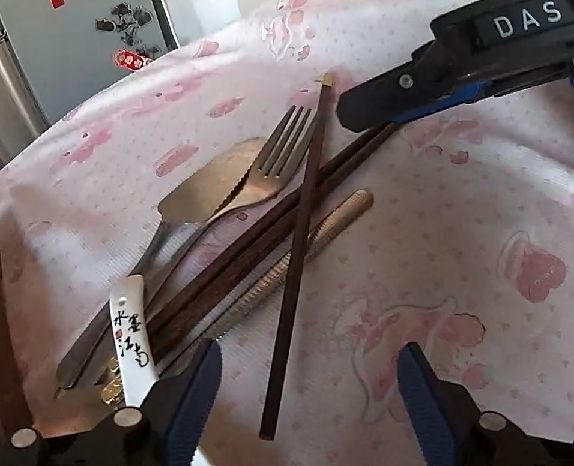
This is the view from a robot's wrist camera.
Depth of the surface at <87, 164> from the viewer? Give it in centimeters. Around 24.9 cm.
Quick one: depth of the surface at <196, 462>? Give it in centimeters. 10.1 cm from the camera.
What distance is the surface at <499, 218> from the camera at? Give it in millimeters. I'd say 156 mm.
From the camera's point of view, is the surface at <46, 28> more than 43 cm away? Yes
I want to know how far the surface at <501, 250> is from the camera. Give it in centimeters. It's about 14.5 cm away.
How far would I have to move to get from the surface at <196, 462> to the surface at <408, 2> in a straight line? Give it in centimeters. 28.9 cm or so.
